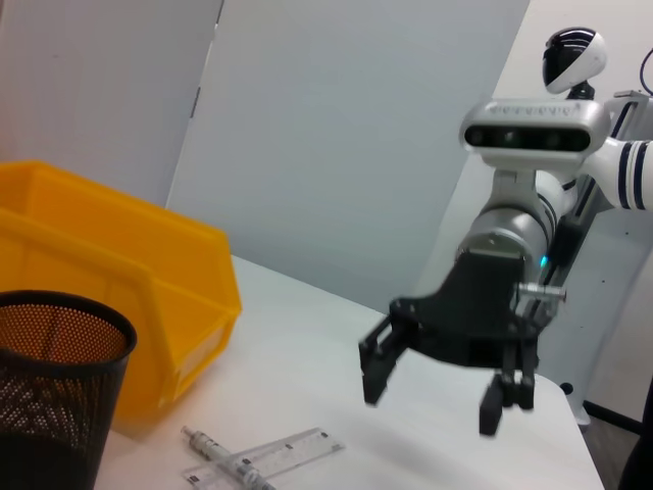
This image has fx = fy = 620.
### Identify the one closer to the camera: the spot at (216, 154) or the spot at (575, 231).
spot at (216, 154)

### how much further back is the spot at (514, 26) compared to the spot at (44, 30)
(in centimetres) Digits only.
32.3

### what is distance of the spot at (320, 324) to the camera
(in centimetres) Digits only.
73.7

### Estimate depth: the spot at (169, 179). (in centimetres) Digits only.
90.9

